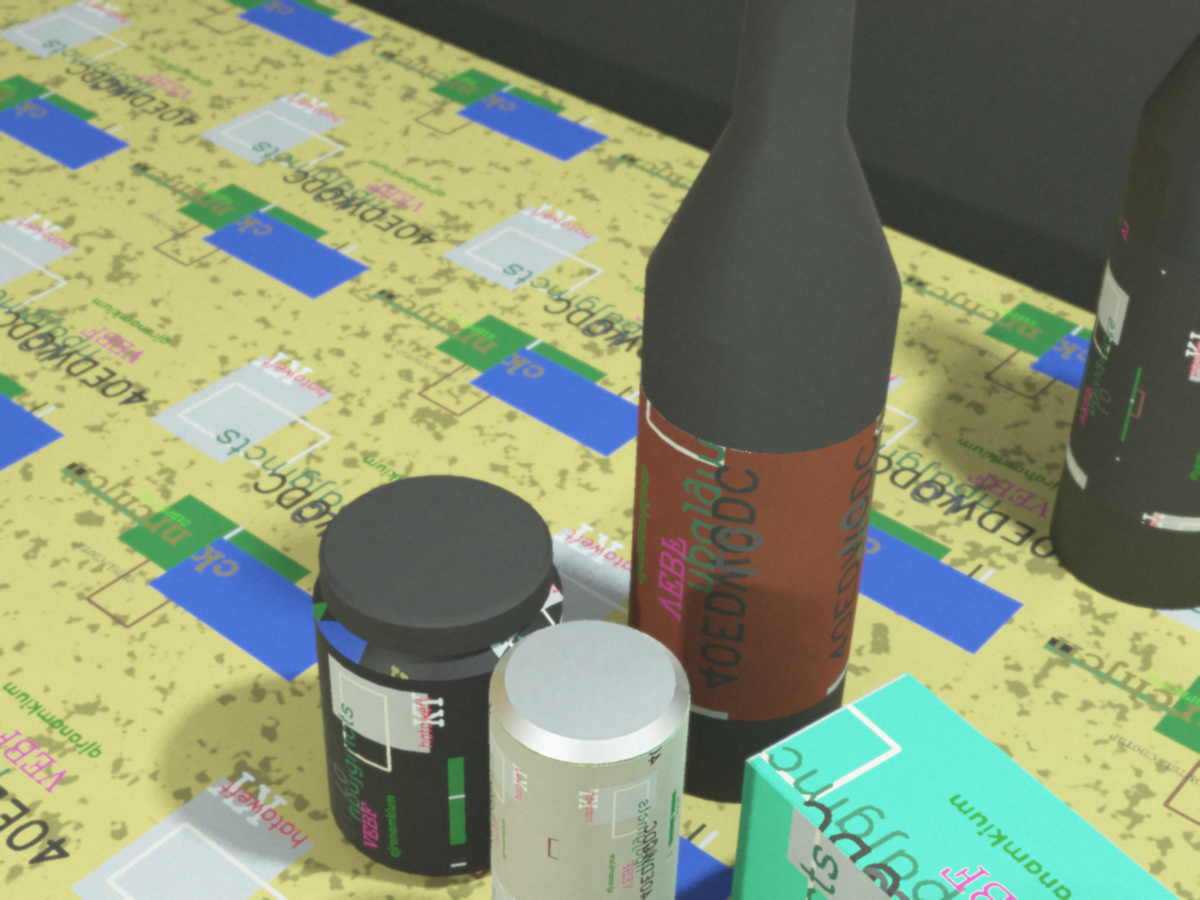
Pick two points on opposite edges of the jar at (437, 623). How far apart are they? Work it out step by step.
Actual size ≈ 12.8 cm
Endpoints: (437, 475), (437, 876)
Apparent size = 876 - 475 = 401 px
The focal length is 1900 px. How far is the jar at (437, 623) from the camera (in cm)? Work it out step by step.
Depth = focal length * actual size / apparent size = 1900 * 12.8 / 401 = 60.6 cm
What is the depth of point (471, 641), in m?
0.553
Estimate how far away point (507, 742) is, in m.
0.493
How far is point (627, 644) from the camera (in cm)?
51.1
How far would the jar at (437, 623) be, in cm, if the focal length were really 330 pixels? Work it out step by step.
Depth = focal length * actual size / apparent size = 330 * 12.8 / 401 = 10.5 cm
